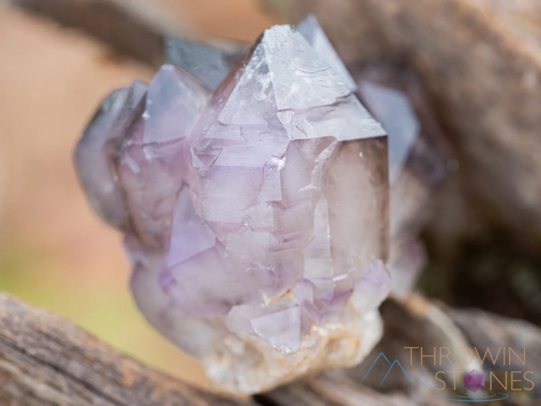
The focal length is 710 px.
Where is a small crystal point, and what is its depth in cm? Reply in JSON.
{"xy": [103, 153], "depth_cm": 10.7}
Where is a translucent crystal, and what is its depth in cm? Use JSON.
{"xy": [255, 215], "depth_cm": 9.0}
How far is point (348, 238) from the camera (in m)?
0.096
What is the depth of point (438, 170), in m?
0.131
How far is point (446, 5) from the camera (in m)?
0.121
